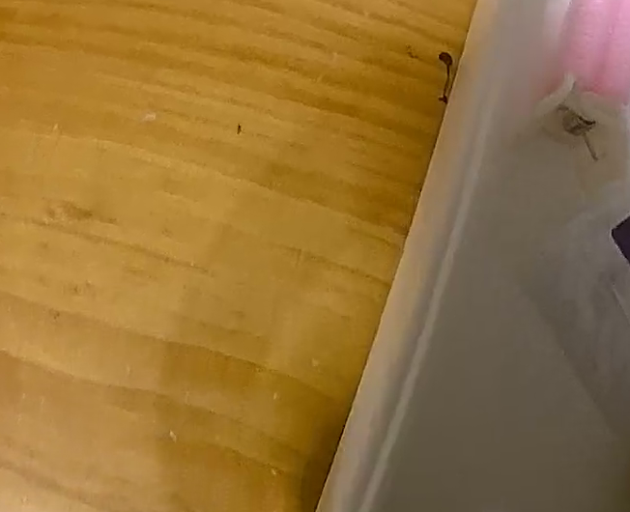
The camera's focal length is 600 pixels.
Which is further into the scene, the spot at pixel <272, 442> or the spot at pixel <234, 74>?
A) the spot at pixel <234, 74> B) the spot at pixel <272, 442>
A
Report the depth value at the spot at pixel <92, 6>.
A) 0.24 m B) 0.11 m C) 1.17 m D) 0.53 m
A
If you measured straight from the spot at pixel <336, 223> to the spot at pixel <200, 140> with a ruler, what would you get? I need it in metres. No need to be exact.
0.06 m
